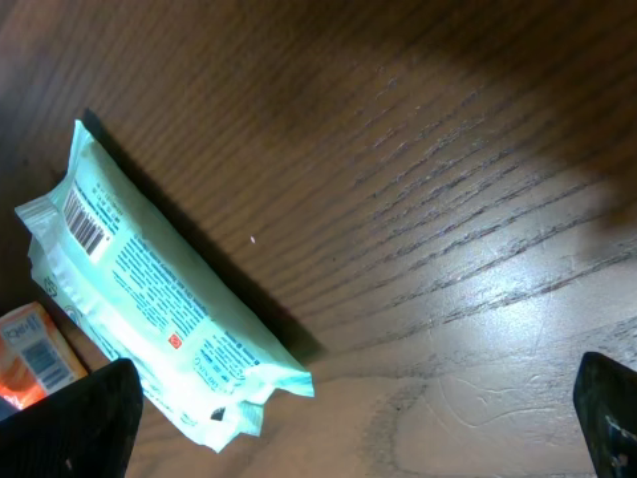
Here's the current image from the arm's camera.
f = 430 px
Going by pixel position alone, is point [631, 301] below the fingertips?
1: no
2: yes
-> 1
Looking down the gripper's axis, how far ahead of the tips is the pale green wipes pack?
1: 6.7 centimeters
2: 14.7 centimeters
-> 1
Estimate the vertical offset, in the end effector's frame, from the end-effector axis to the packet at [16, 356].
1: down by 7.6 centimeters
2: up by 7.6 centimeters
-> 1
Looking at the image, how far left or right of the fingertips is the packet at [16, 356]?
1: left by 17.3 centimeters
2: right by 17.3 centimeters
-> 1
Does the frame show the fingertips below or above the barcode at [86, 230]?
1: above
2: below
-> 2
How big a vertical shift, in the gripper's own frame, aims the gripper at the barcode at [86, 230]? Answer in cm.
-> up by 0.6 centimeters
